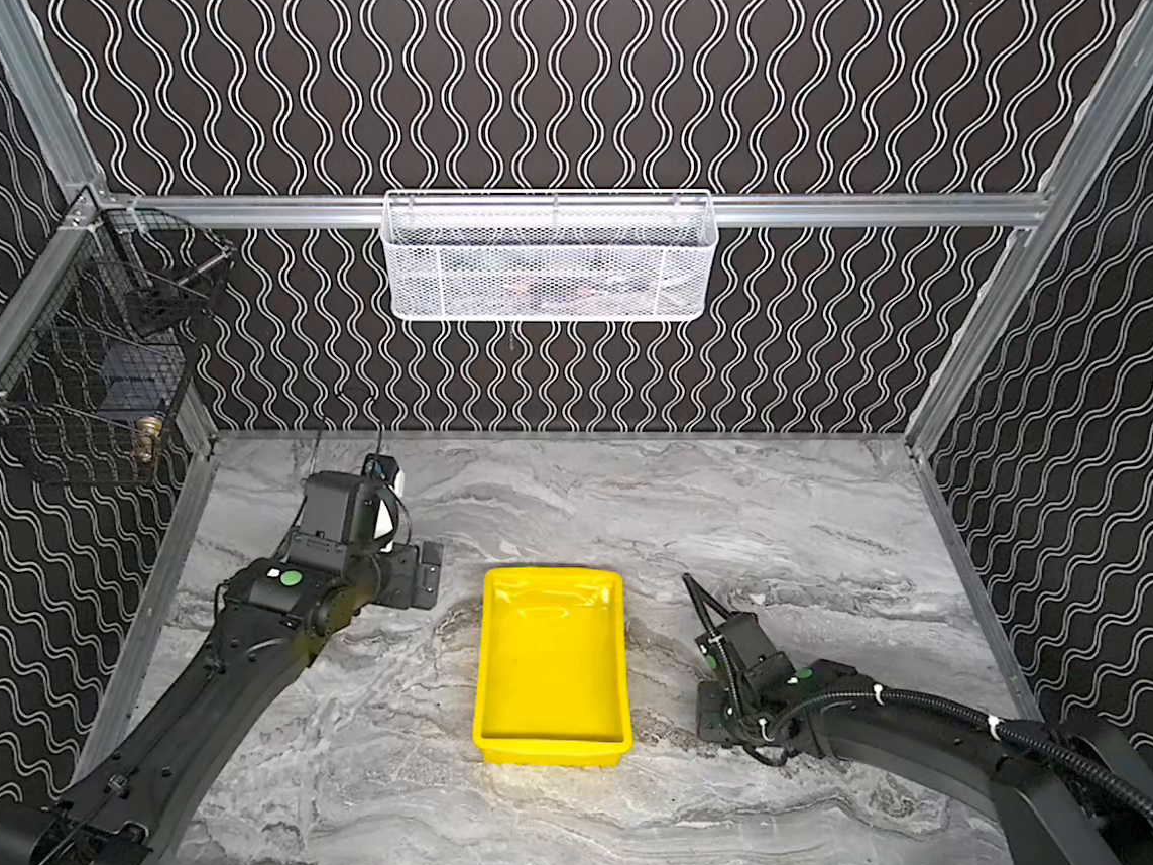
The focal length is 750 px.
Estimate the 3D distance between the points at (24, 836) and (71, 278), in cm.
67.0
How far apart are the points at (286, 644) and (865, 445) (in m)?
1.014
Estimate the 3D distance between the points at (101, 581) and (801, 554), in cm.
95.8
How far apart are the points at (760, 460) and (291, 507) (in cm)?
73.6
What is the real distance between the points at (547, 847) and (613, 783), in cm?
10.6
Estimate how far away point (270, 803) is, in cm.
86.7
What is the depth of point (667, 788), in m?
0.877
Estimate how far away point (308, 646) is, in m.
0.565
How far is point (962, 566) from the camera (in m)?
1.137
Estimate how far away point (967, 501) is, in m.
1.143
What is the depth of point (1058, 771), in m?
0.494
